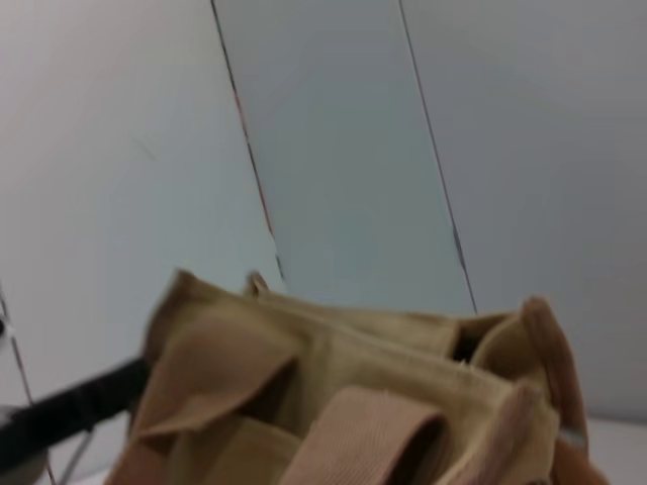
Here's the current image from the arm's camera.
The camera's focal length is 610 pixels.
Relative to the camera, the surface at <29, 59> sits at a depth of 32 inches.
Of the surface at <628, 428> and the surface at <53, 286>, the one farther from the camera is the surface at <53, 286>.
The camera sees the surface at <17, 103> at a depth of 32 inches.
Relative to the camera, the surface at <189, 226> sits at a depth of 36 inches.
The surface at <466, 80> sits 26 inches from the camera.
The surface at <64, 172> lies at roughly 33 inches from the camera.
